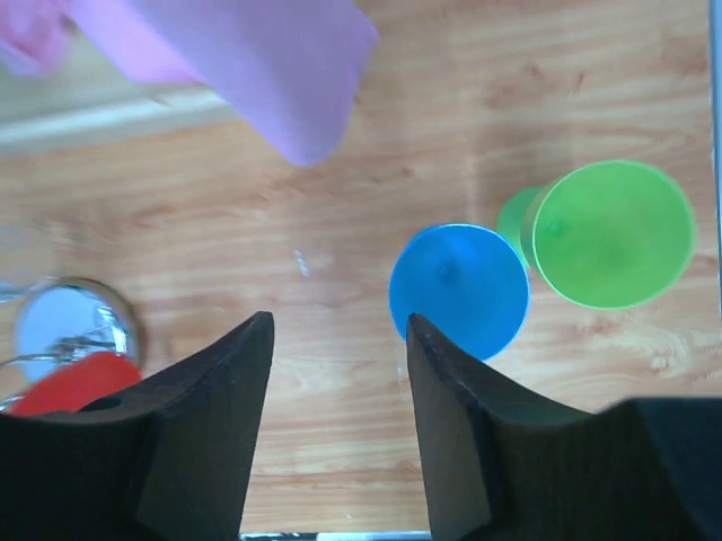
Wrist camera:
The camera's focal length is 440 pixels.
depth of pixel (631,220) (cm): 25.9
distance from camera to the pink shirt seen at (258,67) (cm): 16.8
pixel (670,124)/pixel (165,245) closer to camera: pixel (670,124)
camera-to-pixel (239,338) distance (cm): 11.5
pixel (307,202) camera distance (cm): 43.3
